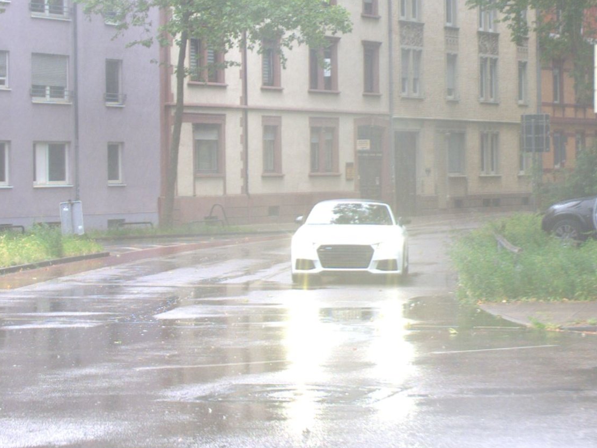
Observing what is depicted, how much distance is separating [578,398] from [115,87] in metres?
43.9

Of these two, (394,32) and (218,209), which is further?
(394,32)

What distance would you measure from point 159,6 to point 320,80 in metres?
17.1

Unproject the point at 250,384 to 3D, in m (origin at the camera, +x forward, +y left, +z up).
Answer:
(13.83, 0.36, -1.20)

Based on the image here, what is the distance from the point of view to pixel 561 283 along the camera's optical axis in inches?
952

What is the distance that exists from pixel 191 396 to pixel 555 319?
7.62 m

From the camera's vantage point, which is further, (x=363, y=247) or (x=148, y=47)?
(x=148, y=47)

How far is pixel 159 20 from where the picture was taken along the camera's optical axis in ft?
183

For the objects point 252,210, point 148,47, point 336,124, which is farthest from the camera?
point 336,124

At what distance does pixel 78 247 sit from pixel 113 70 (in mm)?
24524

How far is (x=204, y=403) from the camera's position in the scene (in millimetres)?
12767

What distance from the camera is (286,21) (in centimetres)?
5813

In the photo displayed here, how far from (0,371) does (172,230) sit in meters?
35.8

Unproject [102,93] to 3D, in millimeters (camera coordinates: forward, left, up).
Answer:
(61247, 6555, 4346)

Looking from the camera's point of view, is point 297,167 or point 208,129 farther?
point 297,167

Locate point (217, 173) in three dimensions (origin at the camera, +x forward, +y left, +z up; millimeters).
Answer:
(66687, 2931, 1841)

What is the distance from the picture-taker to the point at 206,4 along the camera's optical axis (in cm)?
5626

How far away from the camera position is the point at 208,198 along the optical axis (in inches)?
2604

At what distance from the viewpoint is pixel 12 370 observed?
22.4m

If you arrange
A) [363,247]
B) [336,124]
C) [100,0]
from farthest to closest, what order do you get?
[336,124]
[100,0]
[363,247]

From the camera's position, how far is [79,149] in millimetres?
60714

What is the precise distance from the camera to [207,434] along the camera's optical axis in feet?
35.0

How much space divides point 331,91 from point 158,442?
63.6 m
